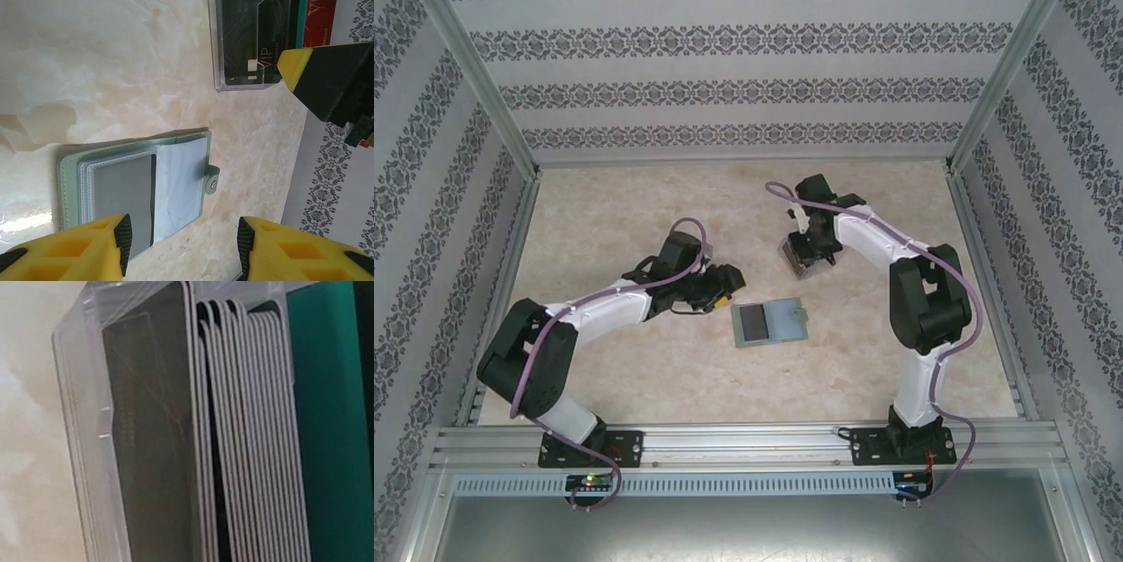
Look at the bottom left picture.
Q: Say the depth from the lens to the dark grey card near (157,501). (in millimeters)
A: About 106mm from the camera.
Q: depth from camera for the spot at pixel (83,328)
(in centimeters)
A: I'd estimate 14.7cm.
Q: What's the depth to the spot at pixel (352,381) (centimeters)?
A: 9.9cm from the camera.
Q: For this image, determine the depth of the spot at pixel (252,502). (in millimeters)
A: Estimated at 88mm.
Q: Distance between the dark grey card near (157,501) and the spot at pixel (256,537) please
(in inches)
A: The distance is about 1.0in.
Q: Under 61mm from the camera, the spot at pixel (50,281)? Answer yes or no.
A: no
